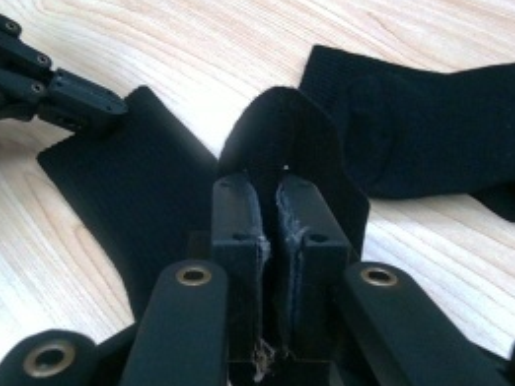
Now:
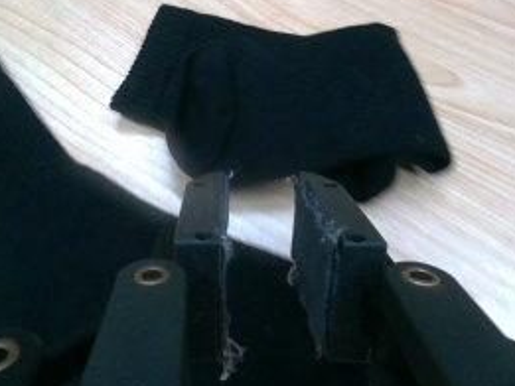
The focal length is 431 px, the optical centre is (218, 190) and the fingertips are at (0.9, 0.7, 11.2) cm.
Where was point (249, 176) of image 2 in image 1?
[410, 191]
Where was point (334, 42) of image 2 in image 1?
[478, 79]
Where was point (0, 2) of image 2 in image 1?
[170, 42]
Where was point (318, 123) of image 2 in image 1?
[472, 148]
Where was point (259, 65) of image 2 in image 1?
[412, 98]
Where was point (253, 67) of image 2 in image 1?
[404, 99]
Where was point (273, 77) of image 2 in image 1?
[425, 108]
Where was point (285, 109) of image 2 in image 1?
[439, 135]
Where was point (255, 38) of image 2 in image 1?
[402, 74]
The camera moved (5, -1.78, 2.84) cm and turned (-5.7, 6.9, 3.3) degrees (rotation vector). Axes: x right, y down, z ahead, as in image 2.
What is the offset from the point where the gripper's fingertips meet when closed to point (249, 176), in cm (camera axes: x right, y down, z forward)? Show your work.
Match in image 1: (410, 191)
Lens distortion: small
Corrected for the turn = (410, 191) rotated by (5.7, -6.9, -3.3) degrees = (350, 140)
Shift in x = 350 - 249 = 101 px
Pixels from centre = 350 - 218 = 132 px
Depth = (focal length × move right - pixels from centre × move ahead) / shift = (431 × 5 - 132 × 2.84) / 101 = (2155 - 374.88) / 101 = 1780.12 / 101 = 17.6 cm
Right of the camera = (x - centre x) × depth / focal length = (249 - 218) × 17.6 / 431 = 1.3 cm
Down from the camera = (y - centre y) × depth / focal length = (176 - 190) × 17.6 / 431 = -0.6 cm
From the fingertips = (right, down, depth) - fingertips = (1.3, -0.6, 17.6) - (0.9, 0.7, 11.2) = (0.4, -1.3, 6.4) cm
Between the fingers? no
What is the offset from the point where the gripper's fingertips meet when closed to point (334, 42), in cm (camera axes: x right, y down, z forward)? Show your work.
Match in image 1: (478, 79)
Lens distortion: small
Corrected for the turn = (478, 79) rotated by (5.7, -6.9, -3.3) degrees = (411, 27)
Shift in x = 411 - 334 = 77 px
Pixels from centre = 411 - 218 = 193 px
Depth = (focal length × move right - pixels from centre × move ahead) / shift = (431 × 5 - 193 × 2.84) / 77 = (2155 - 548.12) / 77 = 1606.88 / 77 = 20.9 cm
Right of the camera = (x - centre x) × depth / focal length = (334 - 218) × 20.9 / 431 = 5.6 cm
Down from the camera = (y - centre y) × depth / focal length = (42 - 190) × 20.9 / 431 = -7.2 cm
From the fingertips = (right, down, depth) - fingertips = (5.6, -7.2, 20.9) - (0.9, 0.7, 11.2) = (4.7, -7.9, 9.7) cm
Between the fingers? no
